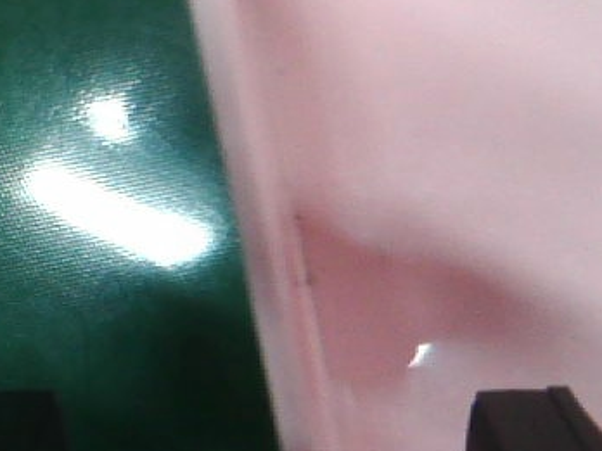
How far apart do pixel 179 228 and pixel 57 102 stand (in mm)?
44

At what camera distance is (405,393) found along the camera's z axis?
0.21 metres

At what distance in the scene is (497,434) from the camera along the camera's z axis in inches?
4.02

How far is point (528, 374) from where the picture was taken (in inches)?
8.05

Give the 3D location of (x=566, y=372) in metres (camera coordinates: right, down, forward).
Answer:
(0.063, 0.035, 0.206)

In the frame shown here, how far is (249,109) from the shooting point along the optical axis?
211 millimetres

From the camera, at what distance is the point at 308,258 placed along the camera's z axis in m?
0.21

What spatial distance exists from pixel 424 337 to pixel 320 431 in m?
0.04

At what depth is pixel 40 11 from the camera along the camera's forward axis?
21.1 cm

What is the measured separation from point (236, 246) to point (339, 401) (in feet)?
0.15

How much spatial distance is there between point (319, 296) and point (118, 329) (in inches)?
2.00

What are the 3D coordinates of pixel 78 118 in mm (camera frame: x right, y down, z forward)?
(-55, -27, 212)

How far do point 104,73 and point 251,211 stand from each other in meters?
0.05

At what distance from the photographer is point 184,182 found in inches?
8.37

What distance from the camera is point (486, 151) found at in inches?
8.18

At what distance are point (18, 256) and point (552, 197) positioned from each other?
132mm

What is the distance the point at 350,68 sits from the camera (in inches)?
8.21

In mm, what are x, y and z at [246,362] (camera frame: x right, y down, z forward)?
(-14, 34, 212)
